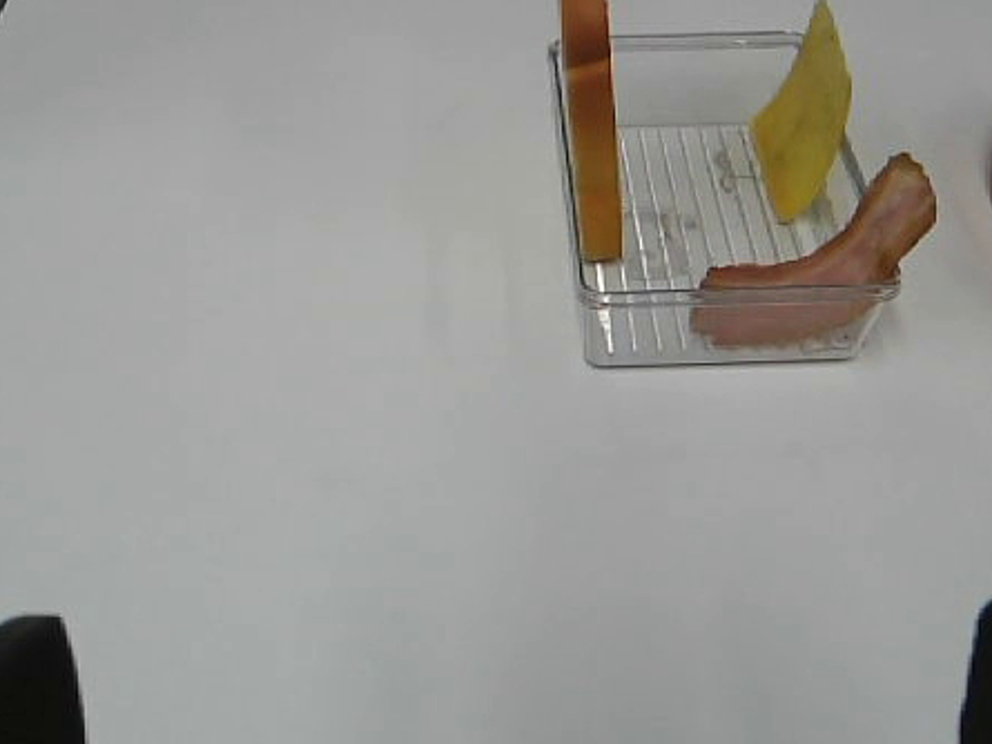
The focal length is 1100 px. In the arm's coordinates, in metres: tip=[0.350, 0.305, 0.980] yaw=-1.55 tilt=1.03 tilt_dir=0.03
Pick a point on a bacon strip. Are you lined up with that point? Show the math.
Bacon strip: at (895, 212)
Spot straight below the gripper: below the image
Error right in the image ≈ 0.156 m
Error up in the image ≈ 0.289 m
Image right, in the arm's axes = (cos(yaw), sin(yaw)) = (cos(-1.55), sin(-1.55)) = (0.021, -1.000)
Image up, in the arm's axes = (-sin(yaw), cos(yaw)) = (1.000, 0.021)
Move = error right × image right + error up × image up = 0.156 × (0.021, -1.000) + 0.289 × (1.000, 0.021) = (0.292, -0.150) m
New position = tip + move = (0.350, 0.305) + (0.292, -0.150) = (0.642, 0.155) m
Length of the move = √(0.292² + (-0.150)²) = 0.328 m
Lined up (within 0.02 m)? 0.328 ≥ 0.02, so no
